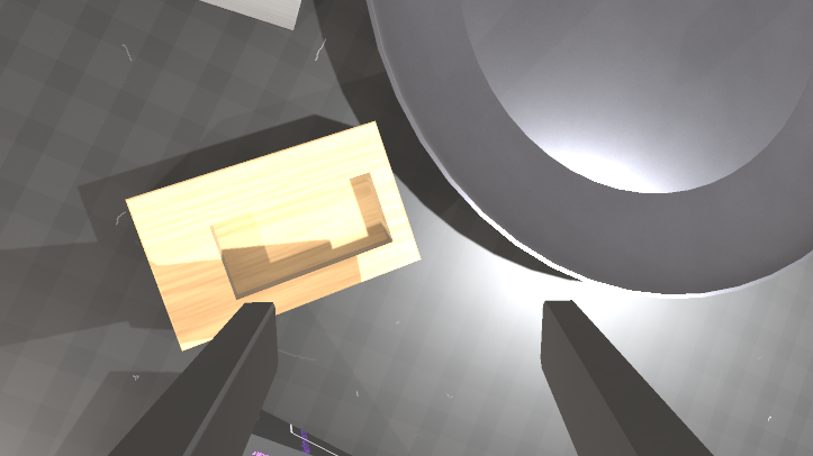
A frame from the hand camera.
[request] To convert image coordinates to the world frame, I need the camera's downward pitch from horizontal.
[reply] 76 degrees
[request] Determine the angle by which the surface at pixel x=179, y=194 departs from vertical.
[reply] 90 degrees
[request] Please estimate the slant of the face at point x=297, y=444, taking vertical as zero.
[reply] 1 degree
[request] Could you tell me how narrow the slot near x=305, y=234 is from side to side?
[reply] 23 millimetres
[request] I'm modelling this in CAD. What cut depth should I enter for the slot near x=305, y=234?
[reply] 10 millimetres
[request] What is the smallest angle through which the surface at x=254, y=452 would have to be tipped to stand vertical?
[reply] 73 degrees
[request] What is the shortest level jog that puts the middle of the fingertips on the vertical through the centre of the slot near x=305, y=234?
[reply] 29 millimetres
